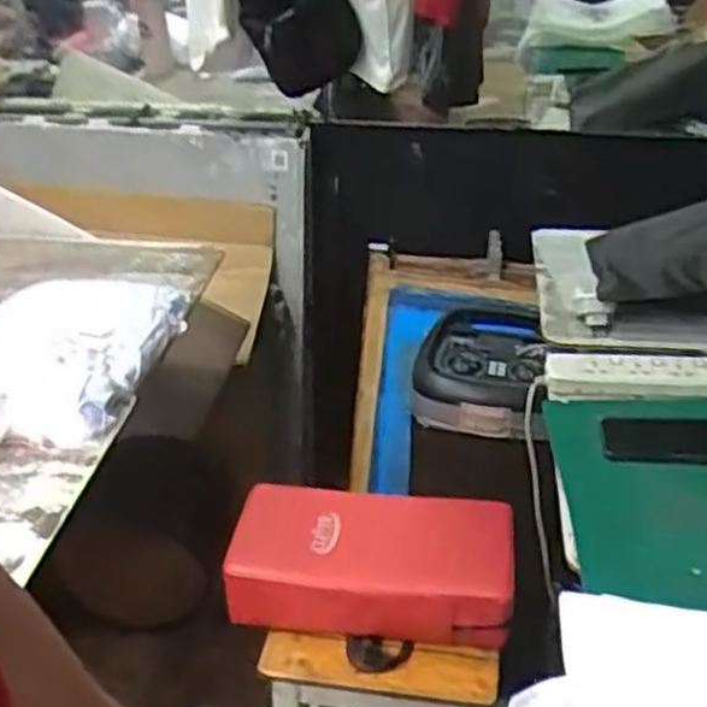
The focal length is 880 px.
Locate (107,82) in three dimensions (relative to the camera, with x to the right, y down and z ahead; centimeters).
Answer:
(-59.6, -65.8, 213.3)

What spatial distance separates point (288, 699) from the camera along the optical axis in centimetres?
125.4

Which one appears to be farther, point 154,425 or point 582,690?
point 154,425

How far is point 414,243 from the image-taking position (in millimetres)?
1872

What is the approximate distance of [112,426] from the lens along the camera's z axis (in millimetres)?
1135

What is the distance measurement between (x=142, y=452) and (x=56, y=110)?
75.1 cm

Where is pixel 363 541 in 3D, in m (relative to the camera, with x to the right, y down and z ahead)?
(0.014, 0.274, 1.287)

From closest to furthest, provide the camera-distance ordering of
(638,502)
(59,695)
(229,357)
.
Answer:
(59,695) → (638,502) → (229,357)

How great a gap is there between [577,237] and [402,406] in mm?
531

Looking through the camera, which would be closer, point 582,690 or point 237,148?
point 582,690

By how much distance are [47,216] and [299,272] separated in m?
0.50

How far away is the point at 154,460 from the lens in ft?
6.31

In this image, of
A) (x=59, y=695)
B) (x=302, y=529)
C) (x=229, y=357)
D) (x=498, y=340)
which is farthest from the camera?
(x=229, y=357)

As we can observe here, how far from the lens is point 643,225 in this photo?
152.0 cm

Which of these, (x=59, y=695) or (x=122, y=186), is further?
(x=122, y=186)

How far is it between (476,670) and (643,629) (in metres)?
0.47

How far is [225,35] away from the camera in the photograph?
164.2cm

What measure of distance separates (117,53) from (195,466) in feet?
4.35

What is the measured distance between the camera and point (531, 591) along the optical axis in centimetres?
133.7

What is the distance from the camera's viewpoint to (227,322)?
1624 mm

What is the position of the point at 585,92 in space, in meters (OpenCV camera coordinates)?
(0.593, -0.667, 2.213)

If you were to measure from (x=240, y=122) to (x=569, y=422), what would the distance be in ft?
3.20

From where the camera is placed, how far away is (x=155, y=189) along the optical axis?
190.3cm
